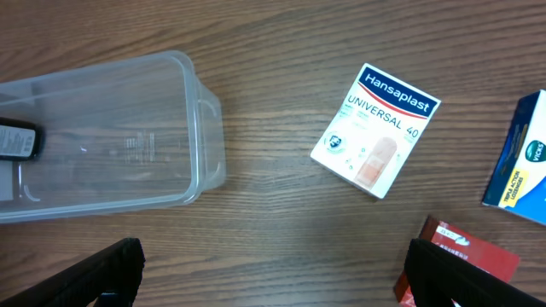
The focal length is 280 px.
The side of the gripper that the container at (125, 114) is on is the left.
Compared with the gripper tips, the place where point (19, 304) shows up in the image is lower.
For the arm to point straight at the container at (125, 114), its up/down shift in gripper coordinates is 3.2 centimetres down.
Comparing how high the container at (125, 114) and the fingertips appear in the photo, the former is higher.
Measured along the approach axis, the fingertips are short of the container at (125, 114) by 27.1 centimetres.
